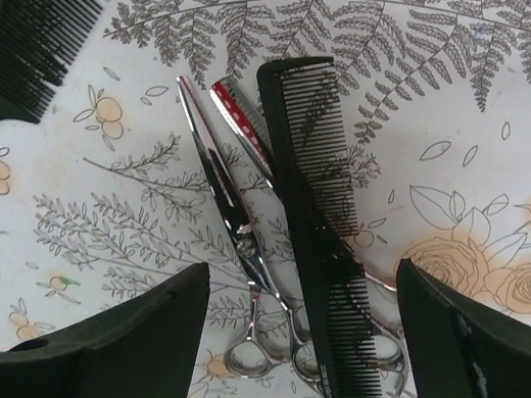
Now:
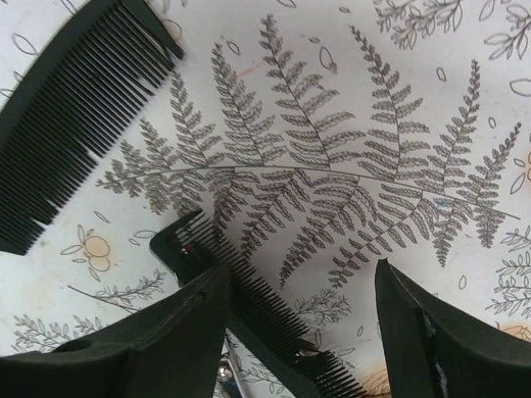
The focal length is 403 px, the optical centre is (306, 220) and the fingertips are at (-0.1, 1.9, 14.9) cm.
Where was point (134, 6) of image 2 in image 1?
out of view
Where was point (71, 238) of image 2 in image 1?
[83, 101]
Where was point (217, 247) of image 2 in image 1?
[234, 101]
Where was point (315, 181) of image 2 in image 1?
[335, 11]
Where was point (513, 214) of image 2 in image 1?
out of view
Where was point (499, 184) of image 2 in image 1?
out of view
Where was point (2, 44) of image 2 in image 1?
out of view
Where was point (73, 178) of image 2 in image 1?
[79, 28]
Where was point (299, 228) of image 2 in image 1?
[320, 71]
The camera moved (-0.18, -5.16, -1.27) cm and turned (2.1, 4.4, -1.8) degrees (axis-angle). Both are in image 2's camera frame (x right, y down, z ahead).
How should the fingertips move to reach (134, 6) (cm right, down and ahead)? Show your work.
Same point in image 1: out of view, so can't triangulate
Depth ≈ 13.0 cm
Right of the camera = (x - centre x) · depth / focal length = (134 - 306) · 13.0 / 403 = -5.5 cm
Down from the camera = (y - centre y) · depth / focal length = (6 - 220) · 13.0 / 403 = -6.9 cm
From the fingertips = (right, down, depth) - fingertips = (-5.5, -6.9, 13.0) - (-0.1, 1.9, 14.9) = (-5.4, -8.8, -1.9) cm
Is that point where the fingertips would close? no
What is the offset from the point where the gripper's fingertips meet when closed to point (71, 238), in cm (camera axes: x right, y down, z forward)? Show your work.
Same point in image 1: (83, 101)
Lens distortion: small
With the camera's turn undone = (83, 101) rotated by (-2.1, -4.4, 1.8) degrees = (47, 104)
Disparity in y = 104 - 238 = -134 px
Pixels from centre = 104 - 220 = -116 px
Depth = (focal length · move down - pixels from centre · move ahead) / disparity = (403 · (-5.16) - (-116) · (-1.27)) / (-134) = (-2079.48 - 147.32) / (-134) = -2226.8 / (-134) = 16.6 cm
Right of the camera = (x - centre x) · depth / focal length = (71 - 306) · 16.6 / 403 = -9.7 cm
Down from the camera = (y - centre y) · depth / focal length = (238 - 220) · 16.6 / 403 = 0.7 cm
From the fingertips = (right, down, depth) - fingertips = (-9.7, 0.7, 16.6) - (-0.1, 1.9, 14.9) = (-9.6, -1.2, 1.7) cm
Is that point where the fingertips would close? no
